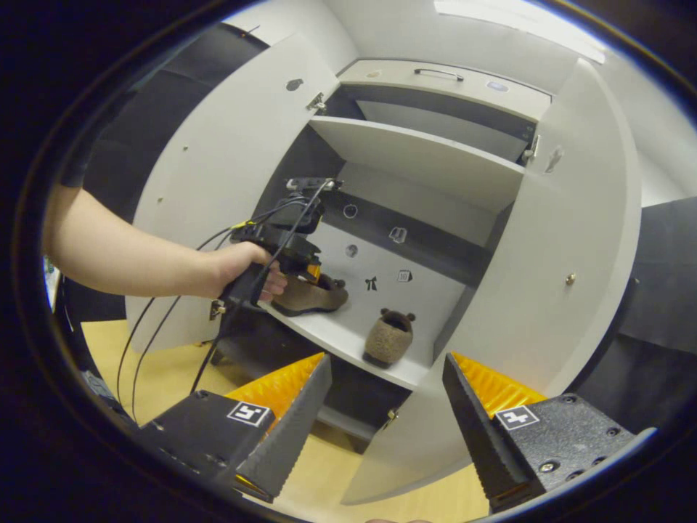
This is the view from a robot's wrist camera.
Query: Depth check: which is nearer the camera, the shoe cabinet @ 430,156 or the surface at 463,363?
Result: The surface at 463,363.
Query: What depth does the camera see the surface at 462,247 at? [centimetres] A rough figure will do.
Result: Approx. 56 centimetres.
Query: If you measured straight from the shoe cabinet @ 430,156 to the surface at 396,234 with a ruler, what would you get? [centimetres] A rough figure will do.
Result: Approx. 28 centimetres.
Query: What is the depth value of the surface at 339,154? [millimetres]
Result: Approx. 627 millimetres.
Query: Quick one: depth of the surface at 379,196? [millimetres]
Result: Approx. 658 millimetres.
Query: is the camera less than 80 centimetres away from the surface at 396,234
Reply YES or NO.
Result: YES.
